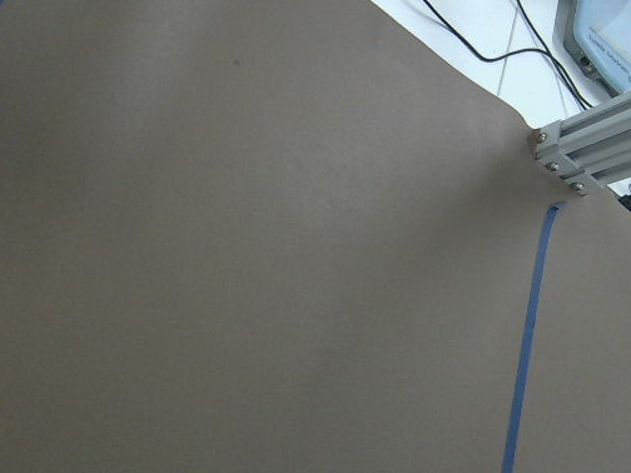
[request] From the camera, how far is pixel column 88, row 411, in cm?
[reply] 26.8 cm
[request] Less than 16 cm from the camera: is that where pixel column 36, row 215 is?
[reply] no
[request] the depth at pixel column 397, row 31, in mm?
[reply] 431 mm
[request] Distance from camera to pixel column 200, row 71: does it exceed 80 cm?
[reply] no
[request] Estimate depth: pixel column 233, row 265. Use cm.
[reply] 32.0 cm
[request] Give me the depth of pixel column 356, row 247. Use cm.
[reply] 36.6 cm
